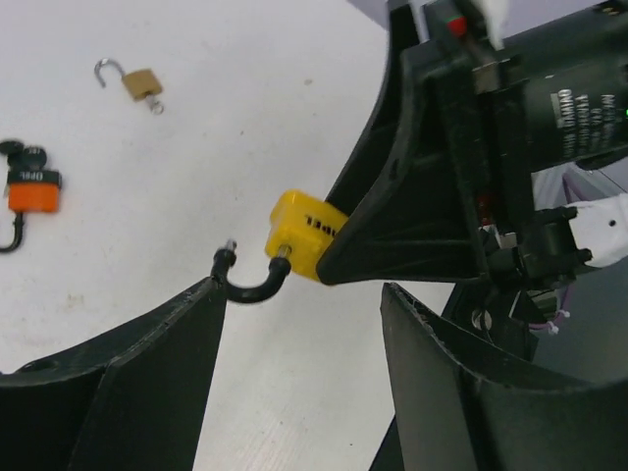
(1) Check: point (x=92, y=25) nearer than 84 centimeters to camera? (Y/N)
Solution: Y
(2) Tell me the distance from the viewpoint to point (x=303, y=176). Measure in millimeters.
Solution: Estimated at 541 millimeters.
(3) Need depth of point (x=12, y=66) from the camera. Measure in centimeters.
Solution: About 47.8 centimeters from the camera.
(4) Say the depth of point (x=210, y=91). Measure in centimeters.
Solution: The depth is 54.3 centimeters.
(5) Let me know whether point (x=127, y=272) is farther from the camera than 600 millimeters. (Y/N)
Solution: N
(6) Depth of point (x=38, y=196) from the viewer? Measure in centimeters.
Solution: Looks like 42.2 centimeters.
